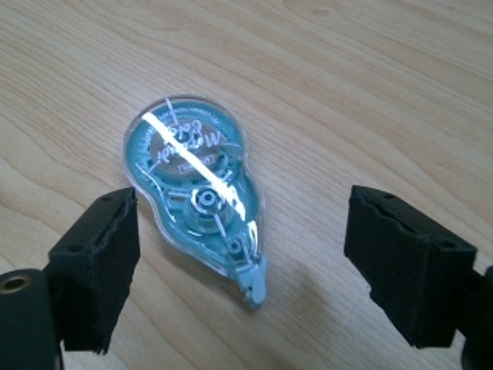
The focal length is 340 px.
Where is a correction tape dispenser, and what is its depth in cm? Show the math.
Pixel: (196, 191)
Edge pixels: (155, 216), (257, 191)
Apparent size = √((257 − 155)² + (216 − 191)²) = 105 px
True size ≈ 3.9 cm
Depth = focal length × true size / apparent size = 340 × 3.9 / 105 = 12.6 cm
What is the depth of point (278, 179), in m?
0.14
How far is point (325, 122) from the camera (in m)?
0.15
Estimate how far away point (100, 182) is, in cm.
14.1
